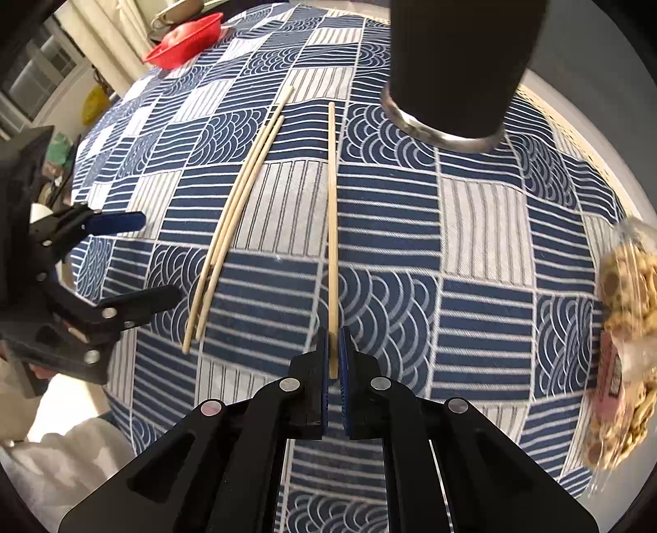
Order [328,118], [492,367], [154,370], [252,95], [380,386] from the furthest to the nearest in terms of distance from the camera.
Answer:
[252,95] > [328,118] > [154,370] > [492,367] > [380,386]

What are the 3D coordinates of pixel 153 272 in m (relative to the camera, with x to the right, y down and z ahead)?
(-0.143, -0.001, 0.172)

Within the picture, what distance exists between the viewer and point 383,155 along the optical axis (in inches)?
6.52

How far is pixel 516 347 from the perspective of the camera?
0.120 meters

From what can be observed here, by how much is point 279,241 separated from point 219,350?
0.081 meters

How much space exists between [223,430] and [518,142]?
27.3 centimetres

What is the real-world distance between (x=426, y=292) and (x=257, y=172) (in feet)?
0.478

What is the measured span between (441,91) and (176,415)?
0.958ft

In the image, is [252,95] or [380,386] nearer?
[380,386]

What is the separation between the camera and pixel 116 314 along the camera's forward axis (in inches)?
3.70

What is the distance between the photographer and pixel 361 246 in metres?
0.151

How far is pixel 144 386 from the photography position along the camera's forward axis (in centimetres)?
14.9

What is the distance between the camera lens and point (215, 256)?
0.531 ft

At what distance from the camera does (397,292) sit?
140 mm

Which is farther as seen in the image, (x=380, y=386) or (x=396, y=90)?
(x=396, y=90)

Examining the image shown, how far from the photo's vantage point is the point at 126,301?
102 millimetres

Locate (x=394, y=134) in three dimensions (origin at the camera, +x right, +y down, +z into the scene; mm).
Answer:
(52, -108, 170)
